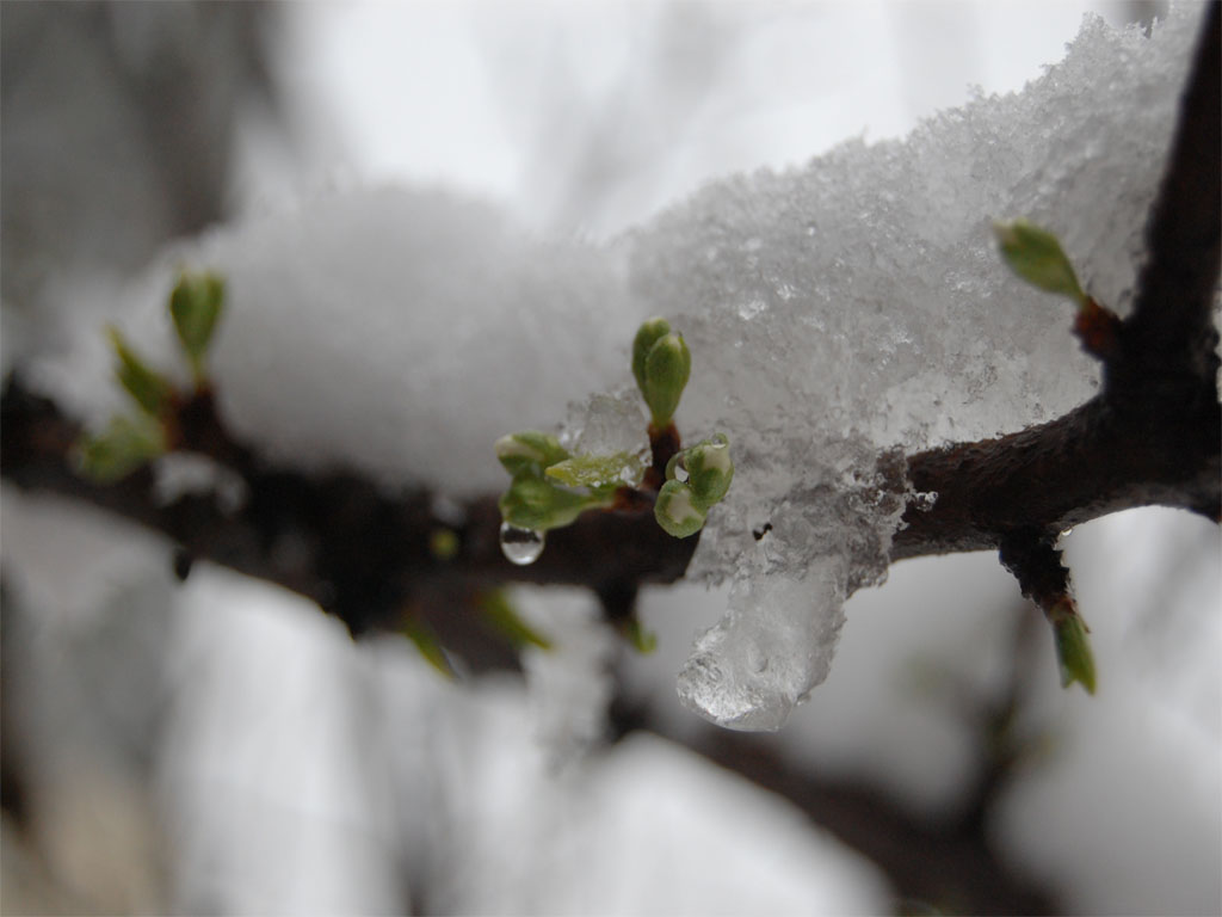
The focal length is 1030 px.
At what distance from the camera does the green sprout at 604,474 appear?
7.1 centimeters or so.
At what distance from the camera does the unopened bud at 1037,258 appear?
6.0 centimeters or so.
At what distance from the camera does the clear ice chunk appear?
6.9 centimeters or so.
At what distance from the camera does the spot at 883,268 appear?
7.4 centimeters or so.
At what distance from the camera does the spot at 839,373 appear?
7.5 centimeters or so.
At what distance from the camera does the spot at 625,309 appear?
9.0 centimeters or so.
